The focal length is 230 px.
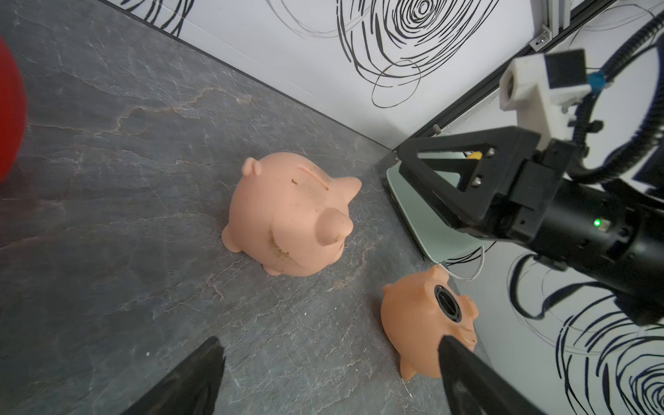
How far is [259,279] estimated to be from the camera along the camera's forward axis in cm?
23.5

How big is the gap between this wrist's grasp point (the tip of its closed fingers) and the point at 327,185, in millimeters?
132

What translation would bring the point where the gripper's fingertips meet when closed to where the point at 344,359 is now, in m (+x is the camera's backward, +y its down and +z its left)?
(-0.168, 0.108, -0.017)

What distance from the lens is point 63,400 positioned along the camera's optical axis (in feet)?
0.417

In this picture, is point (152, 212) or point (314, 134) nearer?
point (152, 212)

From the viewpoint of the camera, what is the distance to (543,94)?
177mm

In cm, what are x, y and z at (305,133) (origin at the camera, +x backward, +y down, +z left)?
(-41.3, -12.7, 4.4)

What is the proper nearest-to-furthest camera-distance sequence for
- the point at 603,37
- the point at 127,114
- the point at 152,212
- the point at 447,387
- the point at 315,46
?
the point at 447,387
the point at 152,212
the point at 127,114
the point at 315,46
the point at 603,37

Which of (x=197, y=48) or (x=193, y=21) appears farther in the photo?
(x=197, y=48)

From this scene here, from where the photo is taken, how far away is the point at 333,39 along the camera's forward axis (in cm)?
40.9

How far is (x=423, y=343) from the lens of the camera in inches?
10.53

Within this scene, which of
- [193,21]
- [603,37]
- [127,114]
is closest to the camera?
[127,114]

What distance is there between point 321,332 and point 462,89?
0.661 metres

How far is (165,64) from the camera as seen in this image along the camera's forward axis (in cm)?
27.3

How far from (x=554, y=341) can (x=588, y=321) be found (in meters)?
0.074

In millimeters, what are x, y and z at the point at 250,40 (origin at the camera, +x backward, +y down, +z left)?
(-371, -254, 127)

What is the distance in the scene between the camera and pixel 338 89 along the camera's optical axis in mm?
500

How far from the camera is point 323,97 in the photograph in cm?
50.3

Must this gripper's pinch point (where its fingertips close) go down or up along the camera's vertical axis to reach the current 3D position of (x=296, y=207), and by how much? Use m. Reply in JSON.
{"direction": "up", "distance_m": 0.052}

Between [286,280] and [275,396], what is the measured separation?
0.316ft

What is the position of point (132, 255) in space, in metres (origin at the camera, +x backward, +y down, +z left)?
(-0.175, 0.032, 0.149)

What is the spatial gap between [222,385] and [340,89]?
1.641ft

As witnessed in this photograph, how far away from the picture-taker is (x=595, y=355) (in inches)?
17.94

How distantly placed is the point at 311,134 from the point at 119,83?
0.866ft

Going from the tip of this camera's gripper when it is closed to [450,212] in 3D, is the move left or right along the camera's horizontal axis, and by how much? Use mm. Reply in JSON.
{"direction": "right", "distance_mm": 98}

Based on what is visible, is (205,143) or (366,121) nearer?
(205,143)

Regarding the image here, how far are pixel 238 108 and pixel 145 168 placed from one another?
6.19 inches
